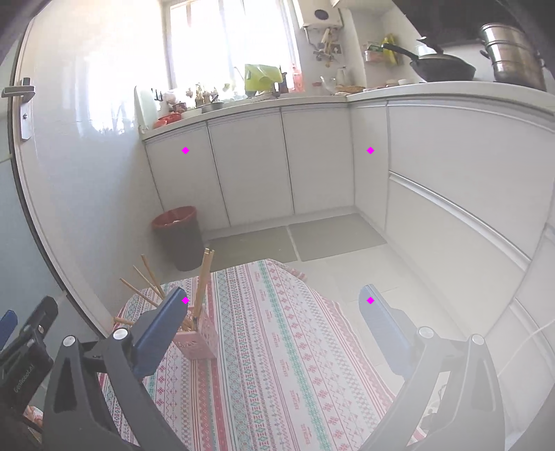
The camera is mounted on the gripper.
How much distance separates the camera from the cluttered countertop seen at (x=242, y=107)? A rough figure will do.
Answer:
100 centimetres.
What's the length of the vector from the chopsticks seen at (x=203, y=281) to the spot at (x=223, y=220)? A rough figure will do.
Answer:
95 centimetres.
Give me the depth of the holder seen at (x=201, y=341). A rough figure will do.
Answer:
35 centimetres.
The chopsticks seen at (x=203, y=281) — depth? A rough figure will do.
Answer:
38 centimetres.
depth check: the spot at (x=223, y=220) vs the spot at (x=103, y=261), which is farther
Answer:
The spot at (x=223, y=220).
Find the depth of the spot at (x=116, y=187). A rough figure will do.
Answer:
75 centimetres.
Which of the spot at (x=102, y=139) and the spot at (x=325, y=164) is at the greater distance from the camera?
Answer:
The spot at (x=325, y=164).
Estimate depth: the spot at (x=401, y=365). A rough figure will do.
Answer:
6 centimetres.
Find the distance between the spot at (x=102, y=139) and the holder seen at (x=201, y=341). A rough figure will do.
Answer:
90 centimetres.
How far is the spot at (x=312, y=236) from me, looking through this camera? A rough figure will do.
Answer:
126 centimetres.
